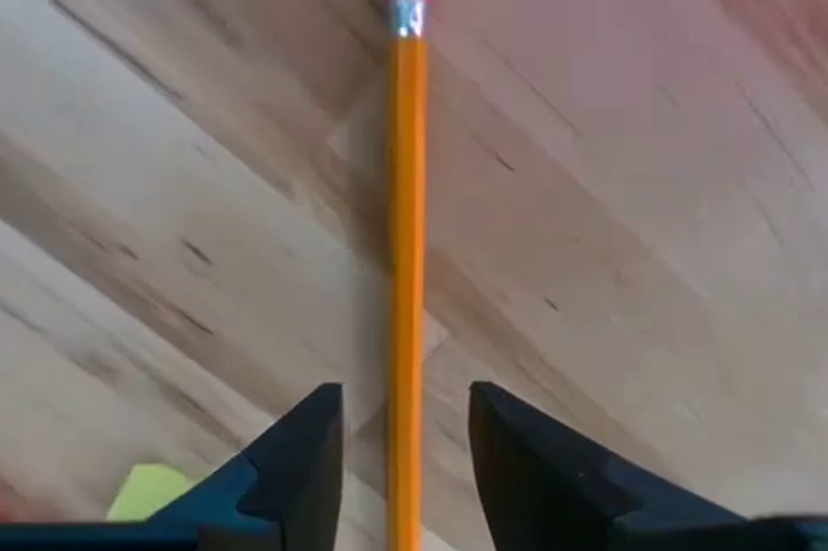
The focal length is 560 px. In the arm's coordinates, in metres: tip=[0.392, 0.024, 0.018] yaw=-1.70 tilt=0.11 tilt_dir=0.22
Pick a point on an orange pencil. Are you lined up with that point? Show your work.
Orange pencil: pixel (406, 258)
Where the gripper would land: (412, 372)
Offset right in the picture ≈ -0.001 m
Offset up in the picture ≈ 0.026 m
Picture right, in the arm's axes = (cos(yaw), sin(yaw)) = (cos(-1.70), sin(-1.70)) = (-0.129, -0.992)
Picture up, in the arm's axes = (-sin(yaw), cos(yaw)) = (0.992, -0.129)
Move = offset right * picture right + offset up * picture up = -0.001 * (-0.129, -0.992) + 0.026 * (0.992, -0.129) = (0.026, -0.002) m
New position = tip + move = (0.392, 0.024) + (0.026, -0.002) = (0.418, 0.022) m
Distance to move = sqrt(0.026^2 + (-0.002)^2) = 0.026 m
Lined up (within 0.02 m)? 0.026 >= 0.02, so no
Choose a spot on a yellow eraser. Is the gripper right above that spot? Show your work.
Yellow eraser: pixel (153, 490)
Where the gripper would land: (412, 372)
Offset right in the picture ≈ -0.062 m
Offset up in the picture ≈ -0.032 m
Picture right, in the arm's axes = (cos(yaw), sin(yaw)) = (cos(-1.70), sin(-1.70)) = (-0.129, -0.992)
Picture up, in the arm's axes = (-sin(yaw), cos(yaw)) = (0.992, -0.129)
Move = offset right * picture right + offset up * picture up = -0.062 * (-0.129, -0.992) + (-0.032) * (0.992, -0.129) = (-0.024, 0.066) m
New position = tip + move = (0.392, 0.024) + (-0.024, 0.066) = (0.368, 0.090) m
Distance to move = sqrt((-0.024)^2 + 0.066^2) = 0.070 m
Lined up (within 0.02 m)? 0.070 >= 0.02, so no
